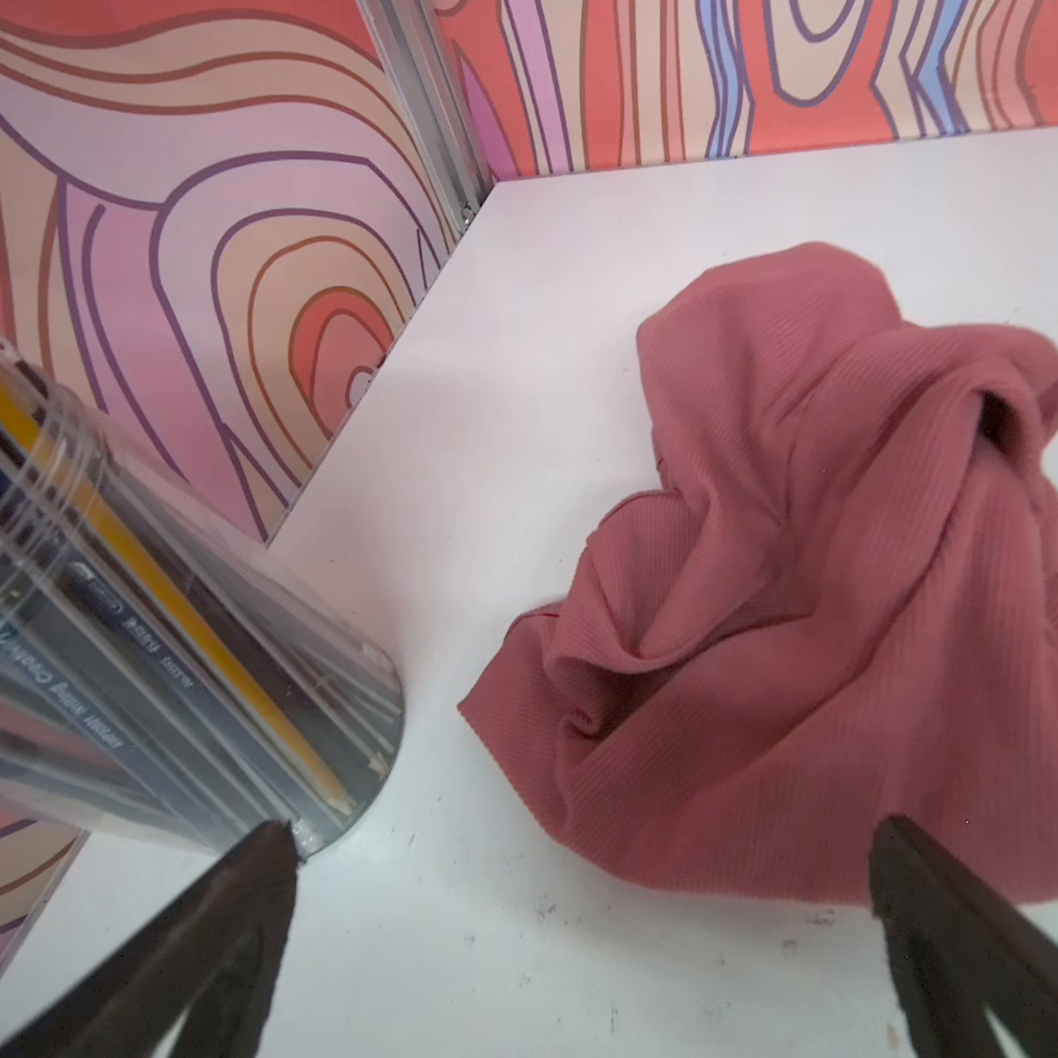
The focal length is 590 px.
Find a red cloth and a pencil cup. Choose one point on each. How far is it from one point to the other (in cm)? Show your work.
Red cloth: pixel (825, 648), depth ≈ 15.0 cm
Pencil cup: pixel (114, 677), depth ≈ 13.8 cm
Gap across the image ≈ 17.1 cm
Depth gap = 15.0 - 13.8 = 1.2 cm
Straight-line distance = √(gap across the image² + depth gap²) = √(17.1² + 1.2²) = 17.1 cm
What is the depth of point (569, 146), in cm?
46.2
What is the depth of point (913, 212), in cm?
32.2
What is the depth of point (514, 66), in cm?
43.2
